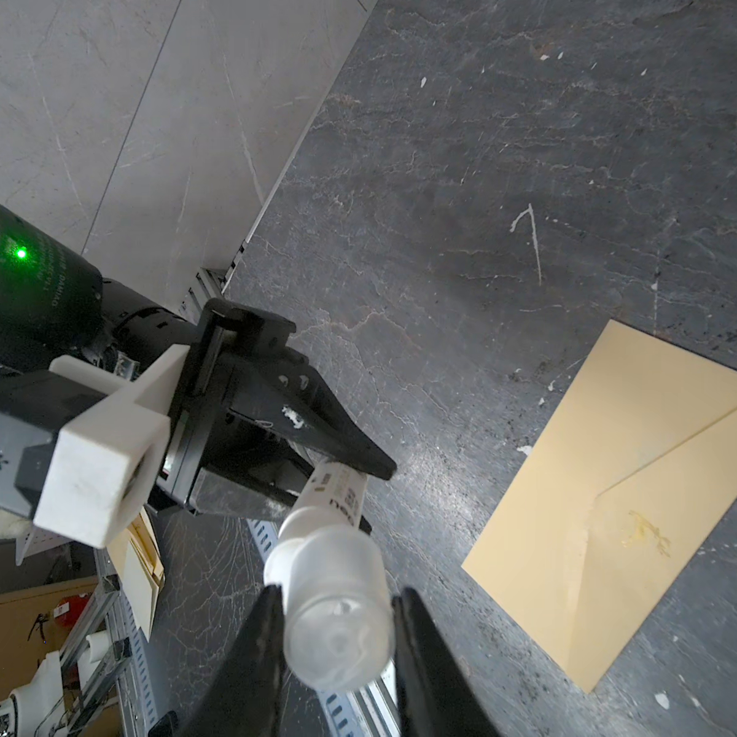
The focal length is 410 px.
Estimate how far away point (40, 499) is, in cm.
11.2
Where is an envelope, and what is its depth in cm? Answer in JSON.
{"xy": [659, 436], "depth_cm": 27.6}
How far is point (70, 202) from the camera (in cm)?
56.8
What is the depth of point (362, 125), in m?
0.51
